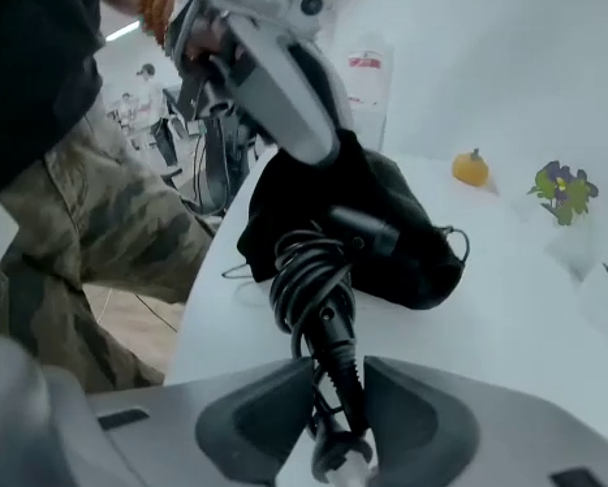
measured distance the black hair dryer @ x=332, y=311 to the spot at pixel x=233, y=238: 0.181 m
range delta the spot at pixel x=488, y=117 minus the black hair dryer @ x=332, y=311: 0.265 m
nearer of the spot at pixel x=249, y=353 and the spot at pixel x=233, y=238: The spot at pixel x=249, y=353
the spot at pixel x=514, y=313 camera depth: 0.140 m
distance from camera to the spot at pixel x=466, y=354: 0.121 m
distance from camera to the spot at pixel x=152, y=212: 0.222 m
